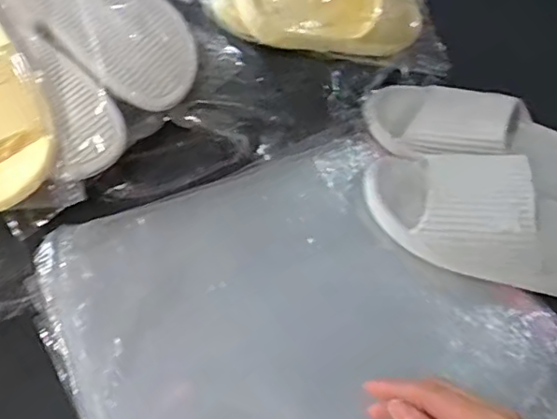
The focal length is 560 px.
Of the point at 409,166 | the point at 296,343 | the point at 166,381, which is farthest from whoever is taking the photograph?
the point at 409,166

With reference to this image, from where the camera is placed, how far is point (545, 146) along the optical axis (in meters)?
0.669

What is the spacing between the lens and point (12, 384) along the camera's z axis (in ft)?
1.764

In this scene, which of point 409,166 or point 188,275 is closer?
point 188,275

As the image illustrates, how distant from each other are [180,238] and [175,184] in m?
0.084

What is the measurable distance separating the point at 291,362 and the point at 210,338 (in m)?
0.069

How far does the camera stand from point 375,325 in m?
0.526

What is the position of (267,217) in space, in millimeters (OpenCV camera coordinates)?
(-13, 6, 560)

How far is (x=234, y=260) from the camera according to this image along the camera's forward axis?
1.744 feet

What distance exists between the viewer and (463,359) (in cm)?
51.7

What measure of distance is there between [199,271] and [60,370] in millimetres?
143

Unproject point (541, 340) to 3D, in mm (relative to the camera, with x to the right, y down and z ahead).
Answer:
(212, 105, 526)

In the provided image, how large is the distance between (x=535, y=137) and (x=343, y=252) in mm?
273

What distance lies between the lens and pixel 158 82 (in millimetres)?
543

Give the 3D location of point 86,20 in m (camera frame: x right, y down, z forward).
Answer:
(-0.190, -0.187, 0.520)

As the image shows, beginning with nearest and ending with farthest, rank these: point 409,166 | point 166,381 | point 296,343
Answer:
point 166,381
point 296,343
point 409,166

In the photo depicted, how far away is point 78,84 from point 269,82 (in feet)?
0.653

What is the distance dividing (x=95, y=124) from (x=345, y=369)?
31.0 centimetres

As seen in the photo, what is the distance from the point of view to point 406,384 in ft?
1.359

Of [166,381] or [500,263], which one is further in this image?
[500,263]

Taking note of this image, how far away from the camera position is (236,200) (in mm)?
557

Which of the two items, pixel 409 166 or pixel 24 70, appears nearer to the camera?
pixel 24 70

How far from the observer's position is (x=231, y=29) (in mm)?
579
